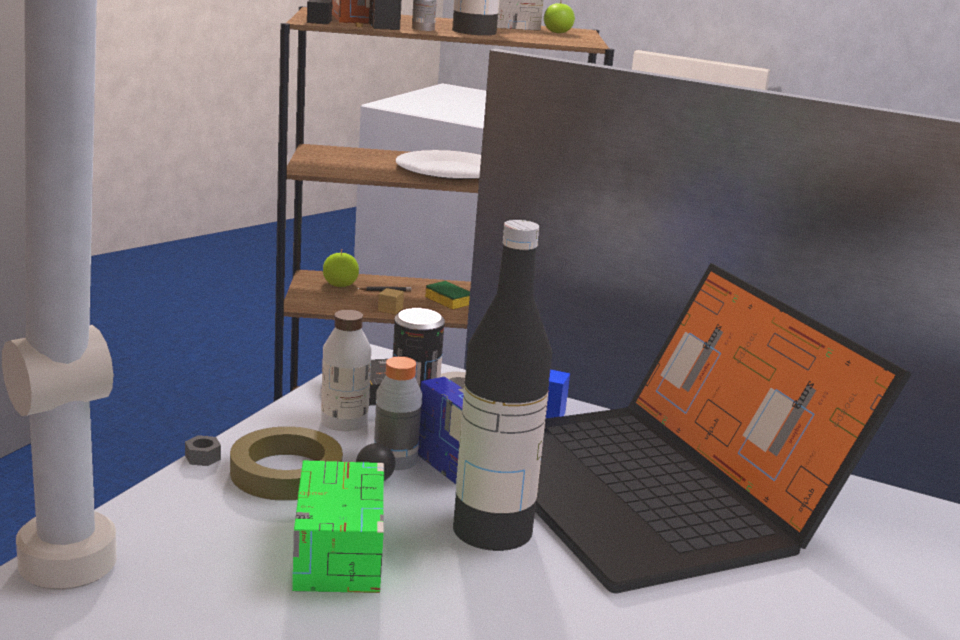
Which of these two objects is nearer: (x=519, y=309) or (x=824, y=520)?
(x=519, y=309)

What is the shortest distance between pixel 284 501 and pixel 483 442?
221 mm

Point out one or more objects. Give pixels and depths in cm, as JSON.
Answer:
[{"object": "nut", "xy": [203, 450], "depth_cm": 119.1}, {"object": "laptop", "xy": [716, 443], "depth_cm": 125.1}]

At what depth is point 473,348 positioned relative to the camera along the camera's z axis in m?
1.044

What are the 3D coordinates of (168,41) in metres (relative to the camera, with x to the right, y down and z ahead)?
(-1.151, -1.029, 4.392)

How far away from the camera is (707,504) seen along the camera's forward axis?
1.178 meters

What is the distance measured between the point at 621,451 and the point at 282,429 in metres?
0.359

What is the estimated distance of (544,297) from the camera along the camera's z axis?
1749 millimetres

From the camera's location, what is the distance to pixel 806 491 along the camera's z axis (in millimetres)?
1137

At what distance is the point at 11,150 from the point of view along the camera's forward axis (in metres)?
2.781

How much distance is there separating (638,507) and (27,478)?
2.157 m

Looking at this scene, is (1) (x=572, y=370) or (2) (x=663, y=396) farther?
(1) (x=572, y=370)

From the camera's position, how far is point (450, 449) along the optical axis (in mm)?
1198

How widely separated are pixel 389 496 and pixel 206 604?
24.0cm

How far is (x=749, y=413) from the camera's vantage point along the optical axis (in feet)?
4.031

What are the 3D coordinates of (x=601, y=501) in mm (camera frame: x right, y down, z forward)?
(119, 178, 1169)

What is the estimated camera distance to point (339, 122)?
510.2 cm

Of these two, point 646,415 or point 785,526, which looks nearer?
point 785,526
